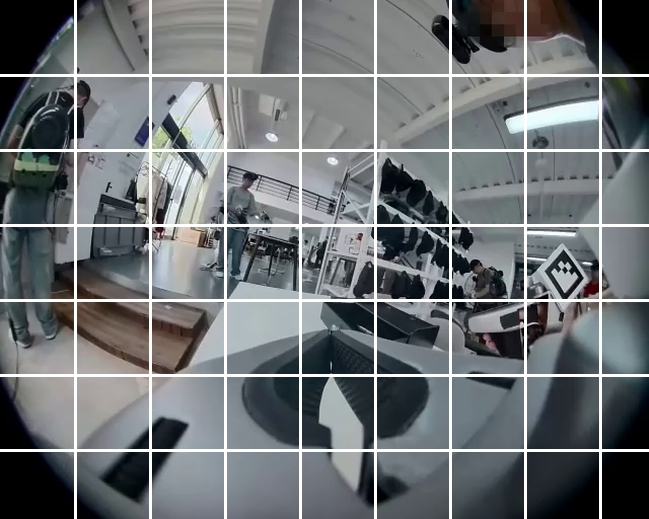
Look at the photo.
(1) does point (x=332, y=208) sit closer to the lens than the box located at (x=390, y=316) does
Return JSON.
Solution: {"result": false}
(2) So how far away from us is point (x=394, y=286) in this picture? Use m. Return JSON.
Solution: {"result_m": 1.21}
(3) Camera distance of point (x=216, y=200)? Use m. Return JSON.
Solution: {"result_m": 4.98}
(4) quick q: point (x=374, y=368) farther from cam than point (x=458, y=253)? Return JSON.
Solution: {"result": false}
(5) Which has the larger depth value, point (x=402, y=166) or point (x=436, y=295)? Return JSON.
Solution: {"result": "point (x=436, y=295)"}
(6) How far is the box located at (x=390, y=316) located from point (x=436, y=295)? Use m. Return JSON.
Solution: {"result_m": 1.51}
